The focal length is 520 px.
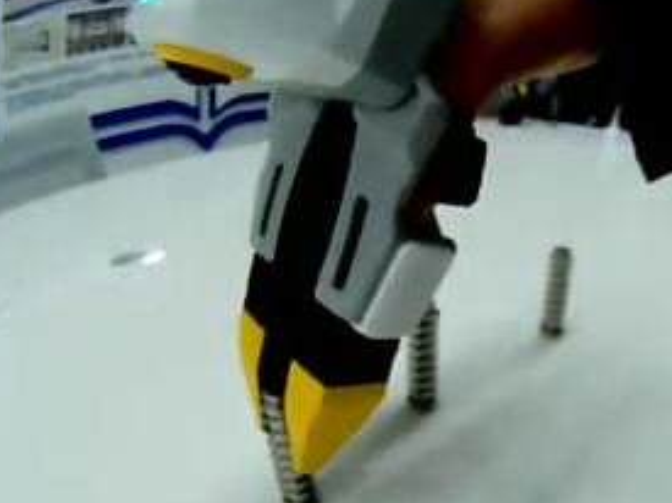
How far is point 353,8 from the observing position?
10.4cm

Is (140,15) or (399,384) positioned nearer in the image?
(140,15)

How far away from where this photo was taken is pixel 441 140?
12.6cm

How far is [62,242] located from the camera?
1.958ft

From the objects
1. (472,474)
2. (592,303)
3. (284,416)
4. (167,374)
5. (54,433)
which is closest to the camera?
(284,416)

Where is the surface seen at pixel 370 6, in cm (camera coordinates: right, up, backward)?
(0.4, 5.4, -10.5)

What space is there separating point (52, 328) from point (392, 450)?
30.5 centimetres

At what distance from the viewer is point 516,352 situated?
292 millimetres

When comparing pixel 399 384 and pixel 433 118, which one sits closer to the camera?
pixel 433 118

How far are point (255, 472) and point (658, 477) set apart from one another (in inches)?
7.24

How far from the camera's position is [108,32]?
191.3cm

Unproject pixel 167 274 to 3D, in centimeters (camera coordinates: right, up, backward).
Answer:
(-15.5, -1.6, -45.7)

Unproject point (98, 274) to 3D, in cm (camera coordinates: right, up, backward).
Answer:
(-23.9, -1.4, -47.8)

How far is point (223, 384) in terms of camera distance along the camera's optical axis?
0.940ft

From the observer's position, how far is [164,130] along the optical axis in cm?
223.1

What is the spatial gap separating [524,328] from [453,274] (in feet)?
0.33

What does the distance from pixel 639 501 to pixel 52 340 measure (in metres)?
0.40

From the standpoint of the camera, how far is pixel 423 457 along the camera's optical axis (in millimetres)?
216

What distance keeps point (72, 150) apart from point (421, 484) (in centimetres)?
113.2

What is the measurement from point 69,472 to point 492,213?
0.49 m

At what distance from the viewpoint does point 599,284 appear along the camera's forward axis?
1.233 feet

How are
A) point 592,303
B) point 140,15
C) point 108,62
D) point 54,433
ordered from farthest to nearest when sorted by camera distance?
point 108,62 > point 592,303 > point 54,433 > point 140,15

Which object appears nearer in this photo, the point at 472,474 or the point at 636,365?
the point at 472,474
